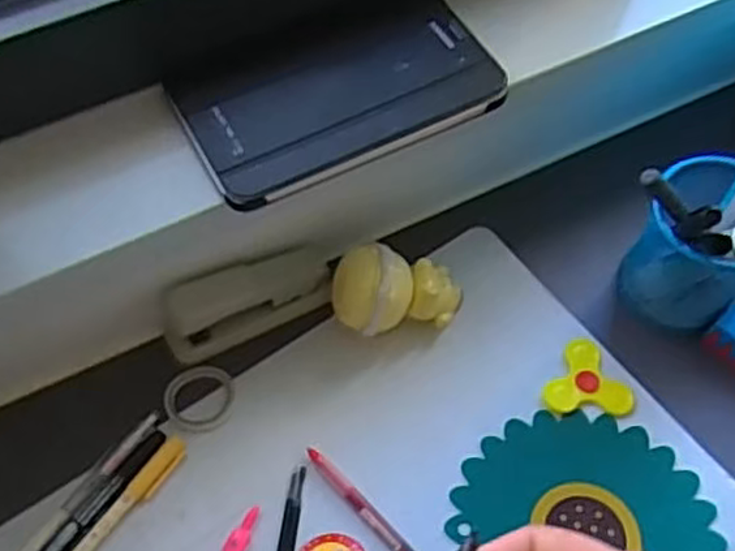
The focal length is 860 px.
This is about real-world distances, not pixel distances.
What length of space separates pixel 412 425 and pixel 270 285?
143 mm

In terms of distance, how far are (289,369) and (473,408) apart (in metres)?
0.132

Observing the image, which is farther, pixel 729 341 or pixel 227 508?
pixel 729 341

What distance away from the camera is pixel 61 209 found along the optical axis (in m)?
0.512

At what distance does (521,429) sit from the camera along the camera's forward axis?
59.2cm

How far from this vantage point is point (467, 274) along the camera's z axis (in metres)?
0.645

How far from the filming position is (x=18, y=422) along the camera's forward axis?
65.5 centimetres

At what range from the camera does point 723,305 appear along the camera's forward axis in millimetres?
603

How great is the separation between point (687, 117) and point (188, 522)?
0.571 metres

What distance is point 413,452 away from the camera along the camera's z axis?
0.581 metres

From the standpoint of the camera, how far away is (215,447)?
56.8cm

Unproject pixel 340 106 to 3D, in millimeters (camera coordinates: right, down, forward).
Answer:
(-17, -104, 531)

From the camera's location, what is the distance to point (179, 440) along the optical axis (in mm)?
568

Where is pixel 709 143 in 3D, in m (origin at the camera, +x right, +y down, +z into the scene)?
(0.309, -0.119, 0.794)

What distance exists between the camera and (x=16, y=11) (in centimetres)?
49.3

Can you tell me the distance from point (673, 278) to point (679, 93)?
197mm

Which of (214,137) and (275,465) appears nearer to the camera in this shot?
(214,137)

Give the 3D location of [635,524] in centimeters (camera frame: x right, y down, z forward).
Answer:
(17.3, 16.1, 55.6)

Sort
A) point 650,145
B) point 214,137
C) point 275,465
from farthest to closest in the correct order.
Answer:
point 650,145 → point 275,465 → point 214,137

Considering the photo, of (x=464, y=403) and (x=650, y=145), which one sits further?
(x=650, y=145)

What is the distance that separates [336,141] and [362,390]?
183 millimetres

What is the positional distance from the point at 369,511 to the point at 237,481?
0.089m

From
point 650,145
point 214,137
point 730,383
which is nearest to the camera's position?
point 214,137
